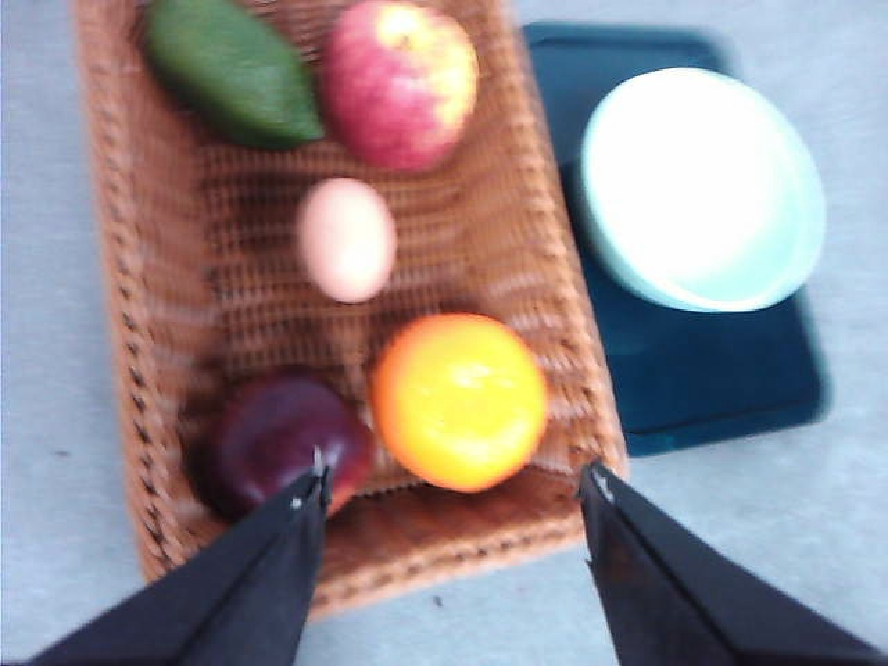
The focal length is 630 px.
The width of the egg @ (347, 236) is 0.05 m.
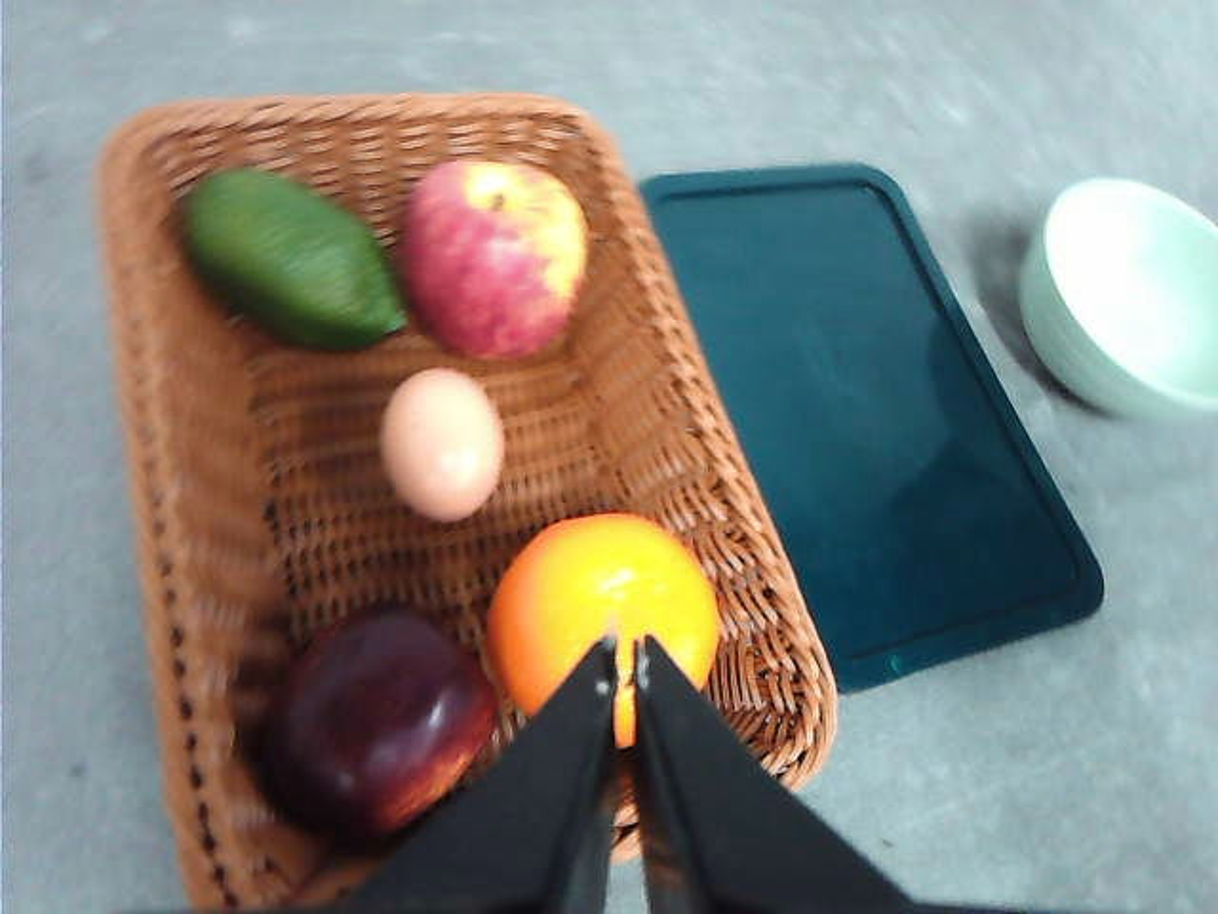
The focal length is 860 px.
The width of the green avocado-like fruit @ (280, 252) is 0.05 m.
